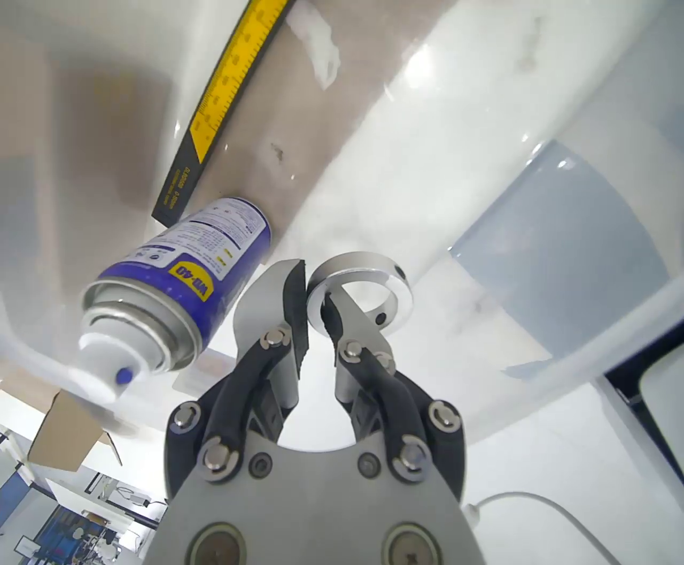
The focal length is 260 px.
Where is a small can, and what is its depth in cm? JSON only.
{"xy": [153, 311], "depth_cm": 7.7}
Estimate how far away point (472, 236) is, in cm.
15.1
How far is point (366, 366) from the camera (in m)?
0.085
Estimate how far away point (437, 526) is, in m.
0.049
